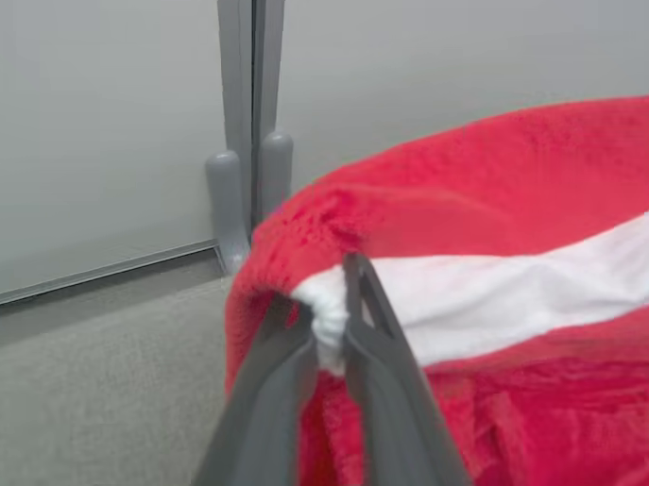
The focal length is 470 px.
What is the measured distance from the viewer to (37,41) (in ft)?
1.075

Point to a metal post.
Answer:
(247, 99)

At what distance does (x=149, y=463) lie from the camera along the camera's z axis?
8.36 inches

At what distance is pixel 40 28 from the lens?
1.057 ft

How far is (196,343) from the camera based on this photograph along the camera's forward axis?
25.2 centimetres

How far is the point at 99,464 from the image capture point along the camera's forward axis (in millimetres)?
211

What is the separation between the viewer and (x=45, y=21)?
0.320m

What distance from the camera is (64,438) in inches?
8.58

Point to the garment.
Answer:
(589,192)
